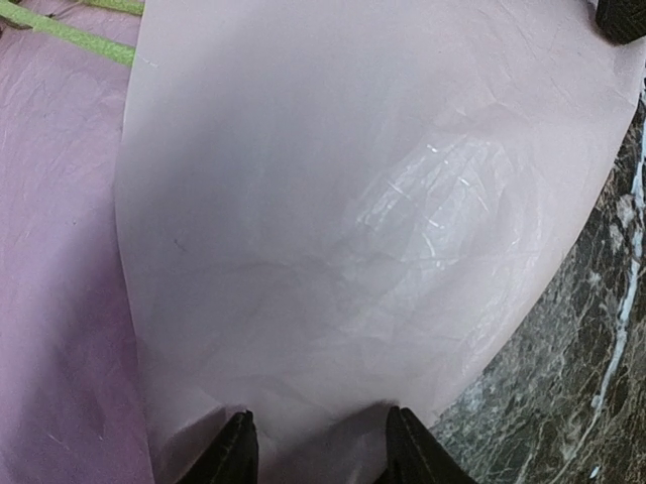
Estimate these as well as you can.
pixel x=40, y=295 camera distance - 11.0 cm.
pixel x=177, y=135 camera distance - 11.1 cm.
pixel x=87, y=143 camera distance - 11.7 cm.
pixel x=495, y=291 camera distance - 9.5 cm.
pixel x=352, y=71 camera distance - 11.2 cm.
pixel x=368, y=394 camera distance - 9.4 cm.
